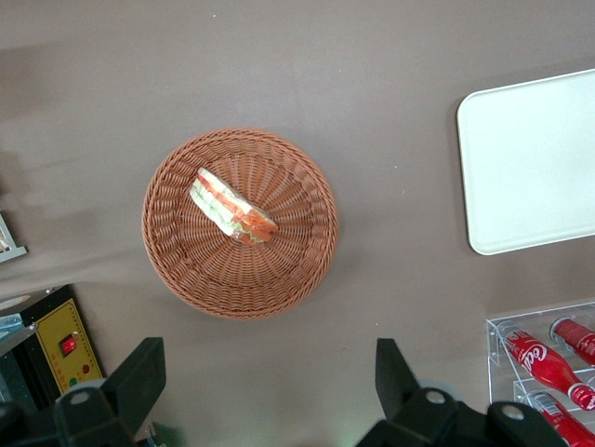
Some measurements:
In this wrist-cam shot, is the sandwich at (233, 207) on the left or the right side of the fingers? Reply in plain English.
I'd say left.
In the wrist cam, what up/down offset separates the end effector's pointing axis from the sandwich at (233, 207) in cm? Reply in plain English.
That's 2.8 cm up, gripper frame.
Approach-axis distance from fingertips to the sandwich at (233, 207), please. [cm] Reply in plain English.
The sandwich at (233, 207) is 31.9 cm ahead.
